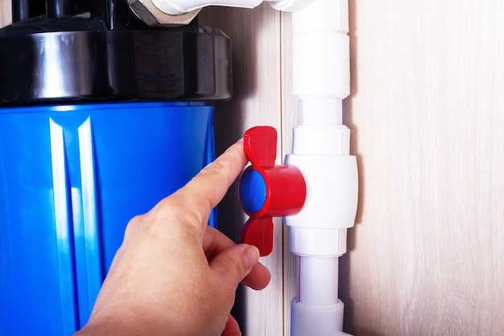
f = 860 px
**distance from camera to the red plastic lever, in centimeters?**
Approximately 42.4 cm.

**How long is the red plastic lever, measured along its longest visible side, in centimeters?**
Probably 6.4 cm.

